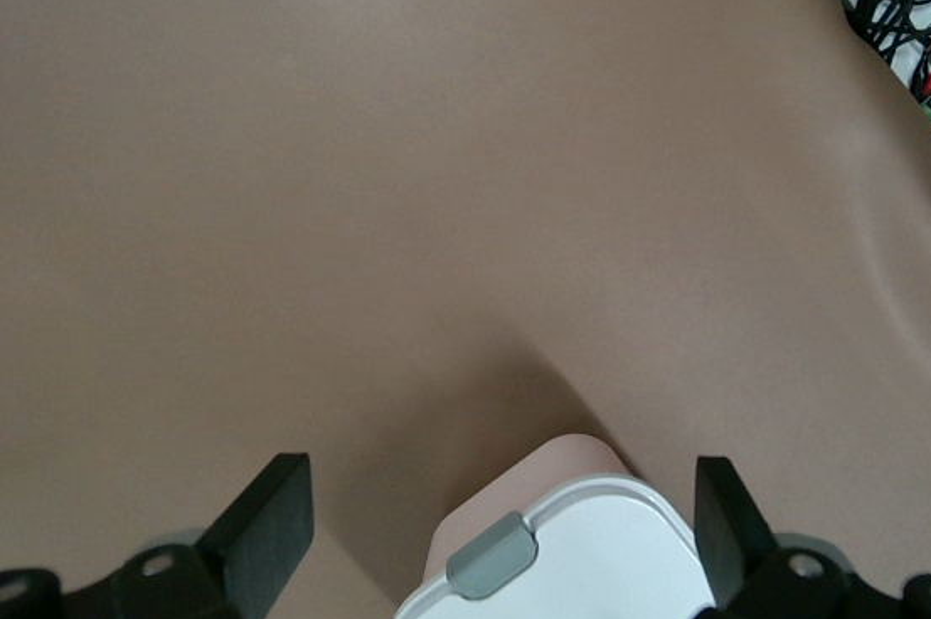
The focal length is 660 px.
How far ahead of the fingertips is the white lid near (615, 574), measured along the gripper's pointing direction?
Approx. 0.280 m.

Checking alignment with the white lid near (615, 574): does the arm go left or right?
Right.

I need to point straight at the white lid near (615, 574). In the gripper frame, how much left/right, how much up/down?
Right 0.060 m / down 0.197 m.

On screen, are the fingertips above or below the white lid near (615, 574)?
Above.

